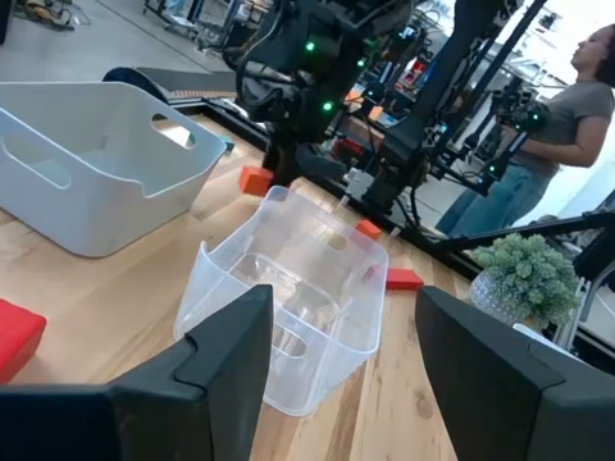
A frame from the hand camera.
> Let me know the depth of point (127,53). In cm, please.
Roughly 349.4cm from the viewpoint.
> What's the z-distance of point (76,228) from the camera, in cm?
Point (76,228) sits about 31.0cm away.
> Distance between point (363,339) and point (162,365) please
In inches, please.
They're about 10.3in apart.
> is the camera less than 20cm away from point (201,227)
no
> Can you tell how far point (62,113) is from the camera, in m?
The depth is 0.390m.
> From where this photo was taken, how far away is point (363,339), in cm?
31.1cm from the camera.
